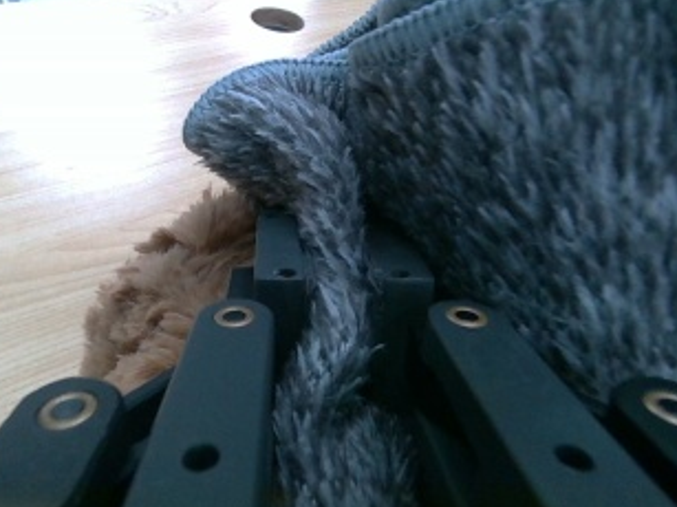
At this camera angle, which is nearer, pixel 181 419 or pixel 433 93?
pixel 181 419

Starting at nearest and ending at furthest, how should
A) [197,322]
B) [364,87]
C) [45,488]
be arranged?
[45,488] → [197,322] → [364,87]

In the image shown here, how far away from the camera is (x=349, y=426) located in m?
0.08

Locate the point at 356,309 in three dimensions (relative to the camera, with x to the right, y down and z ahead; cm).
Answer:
(0.3, 1.0, 8.8)

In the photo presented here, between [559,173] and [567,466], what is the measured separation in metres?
0.06

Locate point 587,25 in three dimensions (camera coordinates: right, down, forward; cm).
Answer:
(3.7, -3.4, 7.4)

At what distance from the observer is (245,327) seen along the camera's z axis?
7.4 cm

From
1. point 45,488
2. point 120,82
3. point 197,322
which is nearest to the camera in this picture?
point 45,488

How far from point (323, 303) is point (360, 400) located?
0.02 m

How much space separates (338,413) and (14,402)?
0.15 m

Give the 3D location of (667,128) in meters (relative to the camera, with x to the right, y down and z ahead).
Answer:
(0.053, -0.020, 0.082)

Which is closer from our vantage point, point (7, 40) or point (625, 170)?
point (625, 170)

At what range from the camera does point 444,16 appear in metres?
0.08

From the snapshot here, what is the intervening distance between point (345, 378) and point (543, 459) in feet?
0.12

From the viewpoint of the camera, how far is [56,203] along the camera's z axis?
0.23m

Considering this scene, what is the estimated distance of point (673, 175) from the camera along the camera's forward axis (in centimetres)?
9.0

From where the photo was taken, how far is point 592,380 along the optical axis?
0.08 m

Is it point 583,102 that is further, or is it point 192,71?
point 192,71

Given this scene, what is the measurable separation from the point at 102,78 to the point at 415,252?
30.9 cm

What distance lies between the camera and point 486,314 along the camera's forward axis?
3.16 inches

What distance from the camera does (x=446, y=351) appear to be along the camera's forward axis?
0.07 meters

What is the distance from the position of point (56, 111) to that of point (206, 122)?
0.24 metres

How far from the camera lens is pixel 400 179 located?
0.315 feet
